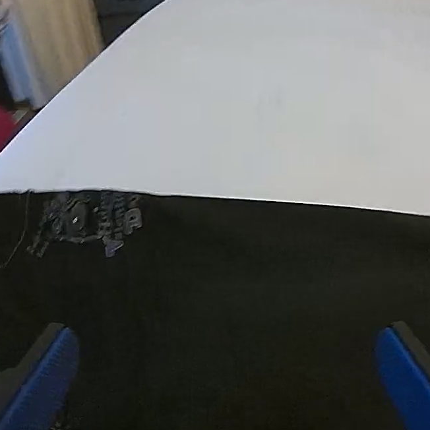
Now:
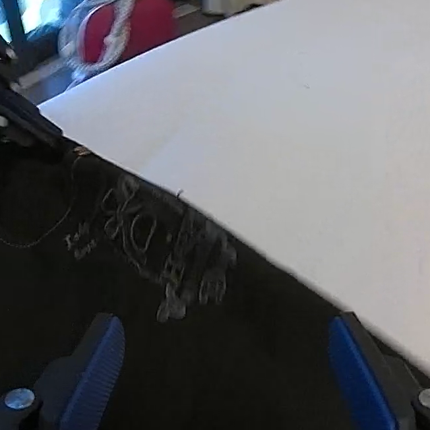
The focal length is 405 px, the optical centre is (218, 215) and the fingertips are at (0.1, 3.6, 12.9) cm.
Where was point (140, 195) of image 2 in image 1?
[72, 196]
